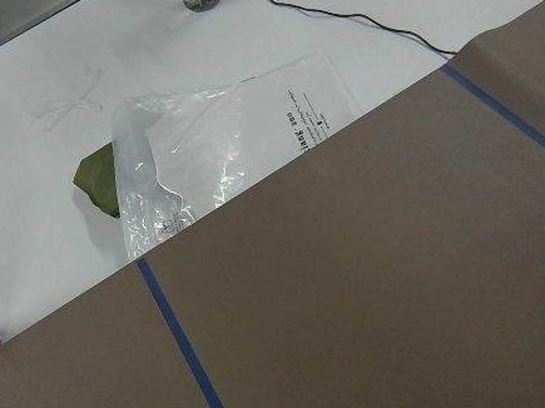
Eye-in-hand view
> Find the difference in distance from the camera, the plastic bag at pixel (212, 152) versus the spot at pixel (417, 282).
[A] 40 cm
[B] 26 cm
B
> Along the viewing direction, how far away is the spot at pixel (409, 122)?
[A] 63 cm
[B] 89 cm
A
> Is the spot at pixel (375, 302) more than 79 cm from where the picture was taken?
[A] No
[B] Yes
A
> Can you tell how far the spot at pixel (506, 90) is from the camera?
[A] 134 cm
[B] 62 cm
B
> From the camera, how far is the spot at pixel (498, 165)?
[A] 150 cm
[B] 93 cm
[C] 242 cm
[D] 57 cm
D
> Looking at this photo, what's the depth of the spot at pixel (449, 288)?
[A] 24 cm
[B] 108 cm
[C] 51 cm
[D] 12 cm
C
